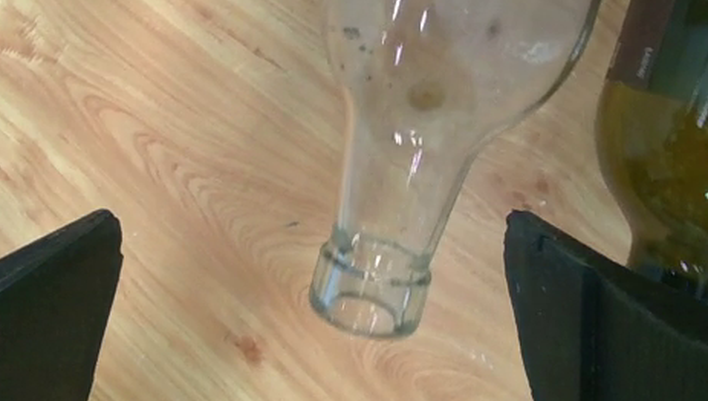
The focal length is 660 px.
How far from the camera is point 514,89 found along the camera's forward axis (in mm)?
143

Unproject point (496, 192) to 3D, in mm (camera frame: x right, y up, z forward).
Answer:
(63, 4, 297)

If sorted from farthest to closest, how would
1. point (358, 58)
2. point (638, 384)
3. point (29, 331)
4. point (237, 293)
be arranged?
point (237, 293) > point (358, 58) > point (29, 331) > point (638, 384)

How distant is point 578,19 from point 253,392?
28.4cm

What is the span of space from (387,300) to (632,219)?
8.0cm

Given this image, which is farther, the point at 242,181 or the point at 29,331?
the point at 242,181

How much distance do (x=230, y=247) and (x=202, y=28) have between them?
0.118 metres

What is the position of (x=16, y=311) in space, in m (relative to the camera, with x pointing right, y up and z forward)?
(-0.052, -0.017, 0.101)

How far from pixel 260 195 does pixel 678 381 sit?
282 millimetres

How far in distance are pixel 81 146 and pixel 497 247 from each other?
247 mm

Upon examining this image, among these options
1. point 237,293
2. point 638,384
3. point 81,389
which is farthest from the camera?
point 237,293

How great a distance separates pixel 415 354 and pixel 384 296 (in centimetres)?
16.9

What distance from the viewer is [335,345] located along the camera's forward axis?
34.0 centimetres

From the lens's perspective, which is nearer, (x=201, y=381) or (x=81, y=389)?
(x=81, y=389)

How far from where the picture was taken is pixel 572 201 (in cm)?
28.5

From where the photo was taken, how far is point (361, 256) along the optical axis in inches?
6.46

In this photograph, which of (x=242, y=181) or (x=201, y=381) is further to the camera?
(x=201, y=381)

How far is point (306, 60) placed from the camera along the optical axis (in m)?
0.322

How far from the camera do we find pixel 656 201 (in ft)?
0.597

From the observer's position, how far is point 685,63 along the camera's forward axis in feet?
0.548

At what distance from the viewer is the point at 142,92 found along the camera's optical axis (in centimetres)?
36.2

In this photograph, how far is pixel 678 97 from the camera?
6.67 inches

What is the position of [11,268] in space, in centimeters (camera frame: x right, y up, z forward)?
(-5.5, -1.1, 10.5)
